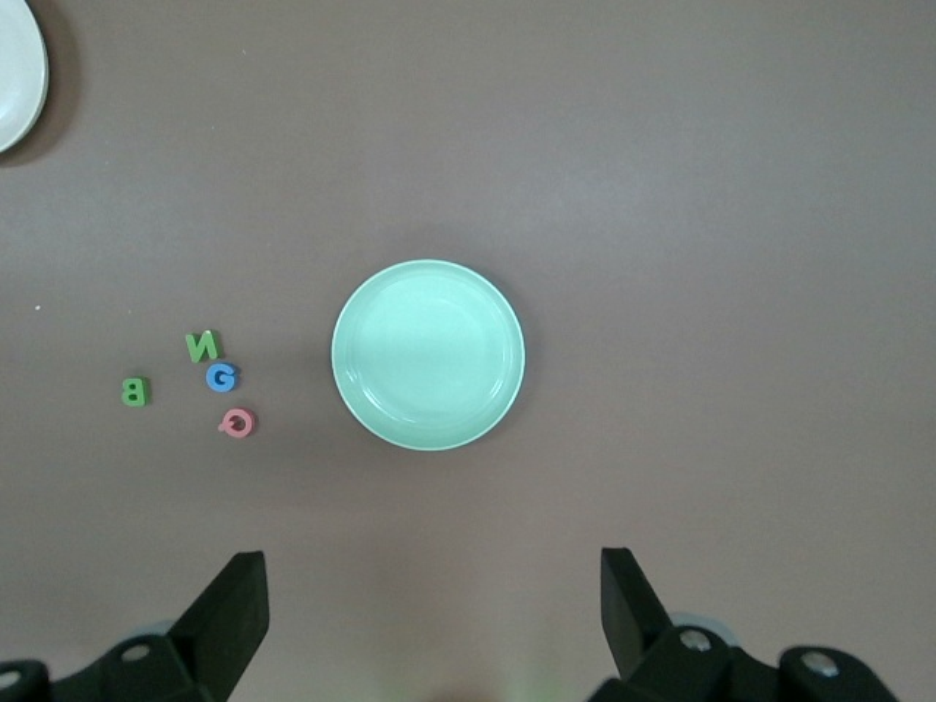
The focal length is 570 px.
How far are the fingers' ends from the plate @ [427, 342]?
44.2 centimetres.
